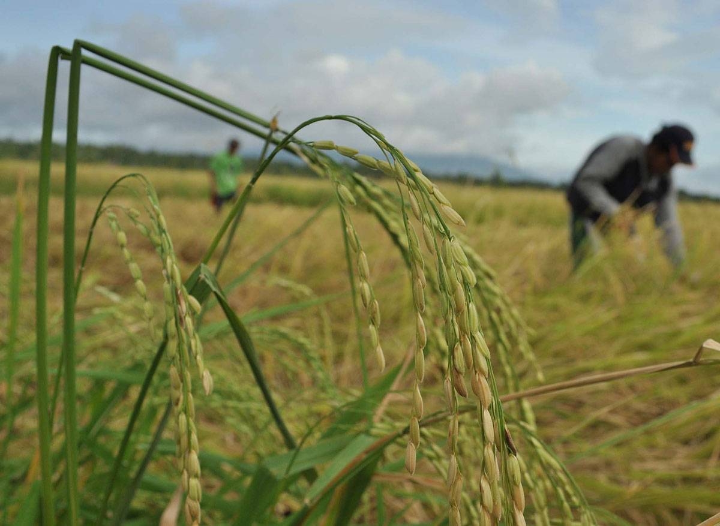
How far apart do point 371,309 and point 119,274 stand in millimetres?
3951

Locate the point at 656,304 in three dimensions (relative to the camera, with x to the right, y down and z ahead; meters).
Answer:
(1.42, 0.20, 2.77)

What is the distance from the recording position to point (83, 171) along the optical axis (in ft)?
20.4

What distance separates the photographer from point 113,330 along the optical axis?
1.84 metres

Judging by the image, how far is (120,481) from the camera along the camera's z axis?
92cm

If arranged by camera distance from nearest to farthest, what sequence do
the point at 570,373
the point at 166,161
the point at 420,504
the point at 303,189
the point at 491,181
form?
the point at 420,504, the point at 570,373, the point at 491,181, the point at 303,189, the point at 166,161

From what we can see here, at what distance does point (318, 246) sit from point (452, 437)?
347 centimetres

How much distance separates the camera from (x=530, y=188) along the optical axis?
1152cm

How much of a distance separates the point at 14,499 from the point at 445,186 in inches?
257

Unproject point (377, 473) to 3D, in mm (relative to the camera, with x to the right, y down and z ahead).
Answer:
(22, 258, 709)

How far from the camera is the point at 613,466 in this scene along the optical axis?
1.78 meters

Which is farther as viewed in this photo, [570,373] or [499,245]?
[499,245]

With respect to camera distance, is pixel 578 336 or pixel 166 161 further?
pixel 166 161

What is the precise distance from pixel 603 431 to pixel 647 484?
40 centimetres

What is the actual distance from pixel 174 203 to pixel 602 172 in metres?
4.98

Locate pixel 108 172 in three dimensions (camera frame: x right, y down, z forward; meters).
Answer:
(-5.85, -2.11, 13.46)

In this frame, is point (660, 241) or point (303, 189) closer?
point (660, 241)

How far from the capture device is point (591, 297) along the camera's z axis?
3.08 m

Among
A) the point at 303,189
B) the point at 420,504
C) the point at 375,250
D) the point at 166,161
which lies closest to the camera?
the point at 420,504

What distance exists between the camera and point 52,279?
3561 mm

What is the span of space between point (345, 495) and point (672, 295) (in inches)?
117

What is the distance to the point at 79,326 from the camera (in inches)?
40.7

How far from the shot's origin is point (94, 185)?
933cm
